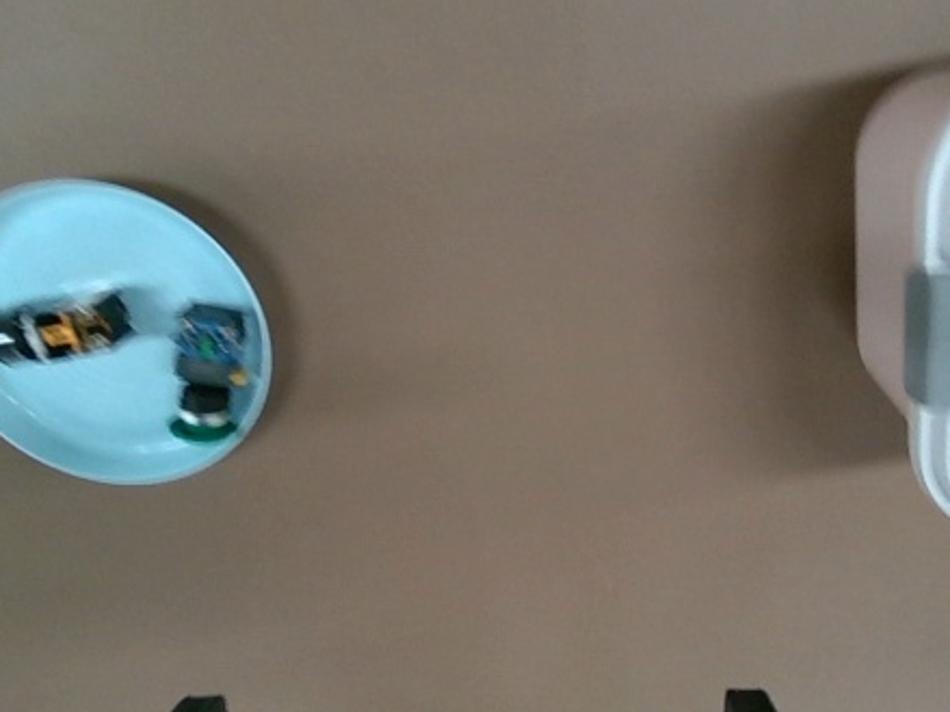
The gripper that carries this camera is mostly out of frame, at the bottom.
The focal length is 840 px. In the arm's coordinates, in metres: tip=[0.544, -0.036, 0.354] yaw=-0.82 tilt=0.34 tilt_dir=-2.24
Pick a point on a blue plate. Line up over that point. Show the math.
Blue plate: pixel (55, 241)
Going straight down, the gripper lands at: (480, 243)
Offset right in the image: about -0.242 m
Offset up in the image: about 0.011 m
Image right, in the arm's axes = (cos(yaw), sin(yaw)) = (cos(-0.82), sin(-0.82)) = (0.682, -0.731)
Image up, in the arm's axes = (-sin(yaw), cos(yaw)) = (0.731, 0.682)
Move = offset right * image right + offset up * image up = -0.242 * (0.682, -0.731) + 0.011 * (0.731, 0.682) = (-0.157, 0.184) m
Goal = tip + move = (0.544, -0.036) + (-0.157, 0.184) = (0.387, 0.148) m
Distance to move = sqrt((-0.157)^2 + 0.184^2) = 0.242 m
Already lined up (within 0.02 m)? 0.242 >= 0.02, so no
